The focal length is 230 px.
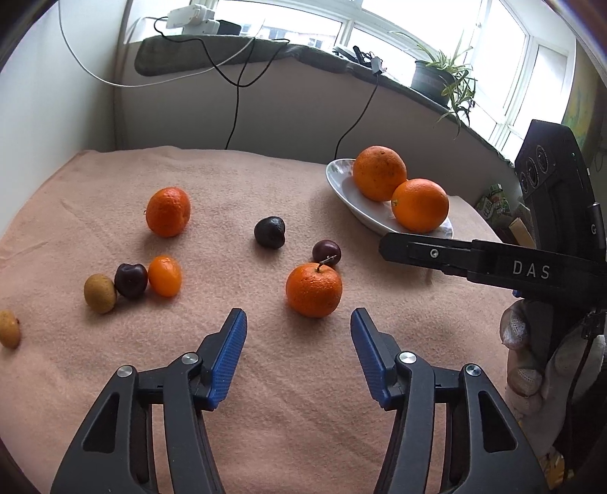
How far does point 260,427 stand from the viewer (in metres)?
0.095

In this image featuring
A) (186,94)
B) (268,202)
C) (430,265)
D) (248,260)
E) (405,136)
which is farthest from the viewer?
(405,136)

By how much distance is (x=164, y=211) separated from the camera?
153mm

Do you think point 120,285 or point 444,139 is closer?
point 120,285

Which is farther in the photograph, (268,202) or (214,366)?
(268,202)

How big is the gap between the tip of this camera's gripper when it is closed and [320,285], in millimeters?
22

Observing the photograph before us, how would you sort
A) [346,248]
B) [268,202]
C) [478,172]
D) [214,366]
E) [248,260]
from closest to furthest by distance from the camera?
[214,366] → [248,260] → [346,248] → [268,202] → [478,172]

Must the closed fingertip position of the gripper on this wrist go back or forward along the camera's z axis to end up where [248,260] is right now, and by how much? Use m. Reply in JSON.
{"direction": "forward", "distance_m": 0.046}

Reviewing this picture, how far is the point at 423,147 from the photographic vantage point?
514 millimetres

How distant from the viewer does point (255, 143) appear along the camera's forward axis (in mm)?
430

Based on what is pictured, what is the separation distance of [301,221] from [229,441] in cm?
19.2

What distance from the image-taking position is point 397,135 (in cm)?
47.8

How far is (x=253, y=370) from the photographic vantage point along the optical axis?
0.385 feet

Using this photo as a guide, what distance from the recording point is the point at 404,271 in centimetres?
21.5

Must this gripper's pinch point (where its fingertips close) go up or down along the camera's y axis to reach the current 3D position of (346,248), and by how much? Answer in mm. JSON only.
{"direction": "up", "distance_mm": 38}

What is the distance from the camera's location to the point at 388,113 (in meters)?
0.434

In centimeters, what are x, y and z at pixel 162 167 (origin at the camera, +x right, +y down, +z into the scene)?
(-16.8, -10.5, 23.8)

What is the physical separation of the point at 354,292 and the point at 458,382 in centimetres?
12.1

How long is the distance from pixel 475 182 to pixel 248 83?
0.805 metres

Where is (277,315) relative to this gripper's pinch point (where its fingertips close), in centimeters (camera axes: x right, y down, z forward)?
(-1.4, 0.6, 1.8)

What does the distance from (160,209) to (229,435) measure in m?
0.156

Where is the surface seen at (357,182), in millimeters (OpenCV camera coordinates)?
(73, -88, 277)

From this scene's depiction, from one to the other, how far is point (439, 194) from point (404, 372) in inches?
9.01

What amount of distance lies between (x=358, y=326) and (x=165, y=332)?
10.9cm

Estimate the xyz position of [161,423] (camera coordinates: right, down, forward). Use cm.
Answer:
(-7.1, 8.8, 7.9)

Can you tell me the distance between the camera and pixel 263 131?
41.6 cm

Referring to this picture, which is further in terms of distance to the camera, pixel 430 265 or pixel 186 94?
pixel 186 94
